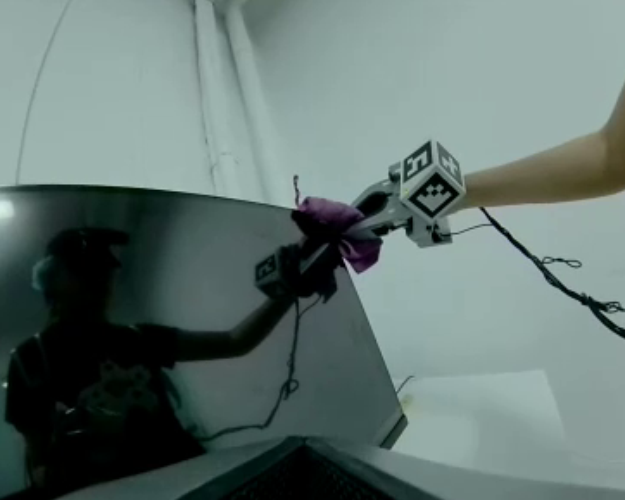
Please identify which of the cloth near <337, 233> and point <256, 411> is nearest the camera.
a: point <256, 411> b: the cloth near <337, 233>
a: point <256, 411>
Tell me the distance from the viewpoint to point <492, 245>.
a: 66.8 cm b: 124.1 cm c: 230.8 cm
a: 66.8 cm
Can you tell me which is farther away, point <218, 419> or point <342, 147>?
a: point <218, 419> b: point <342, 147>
b: point <342, 147>
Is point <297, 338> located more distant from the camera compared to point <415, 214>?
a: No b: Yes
a: No
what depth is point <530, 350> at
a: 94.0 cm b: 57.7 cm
b: 57.7 cm
